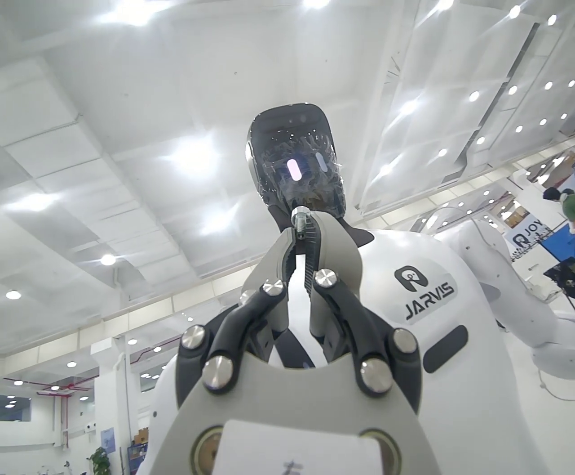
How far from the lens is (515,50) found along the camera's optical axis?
365.4 centimetres

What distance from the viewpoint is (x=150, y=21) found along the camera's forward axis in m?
2.518

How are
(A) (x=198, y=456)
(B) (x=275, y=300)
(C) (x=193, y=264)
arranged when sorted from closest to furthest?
1. (A) (x=198, y=456)
2. (B) (x=275, y=300)
3. (C) (x=193, y=264)

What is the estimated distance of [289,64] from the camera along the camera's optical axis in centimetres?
327.9

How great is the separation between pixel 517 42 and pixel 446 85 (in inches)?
60.26

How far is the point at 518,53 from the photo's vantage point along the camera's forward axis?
374.7 centimetres

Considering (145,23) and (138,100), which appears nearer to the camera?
(145,23)

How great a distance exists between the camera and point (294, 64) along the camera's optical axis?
3.286 m

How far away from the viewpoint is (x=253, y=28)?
285.5cm

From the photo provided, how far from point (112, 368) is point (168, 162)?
479.3 centimetres

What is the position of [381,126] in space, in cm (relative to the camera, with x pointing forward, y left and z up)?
(426.6, -174.1, 204.5)

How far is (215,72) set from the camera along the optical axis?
3.110 m

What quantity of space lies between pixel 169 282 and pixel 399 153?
644.0 centimetres

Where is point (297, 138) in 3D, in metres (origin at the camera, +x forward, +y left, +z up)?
(0.351, -0.007, 0.148)

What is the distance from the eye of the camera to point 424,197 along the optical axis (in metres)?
6.273

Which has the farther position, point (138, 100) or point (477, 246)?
point (138, 100)

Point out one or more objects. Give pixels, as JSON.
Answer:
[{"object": "small metal bolt", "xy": [300, 220]}]

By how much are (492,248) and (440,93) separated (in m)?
5.199
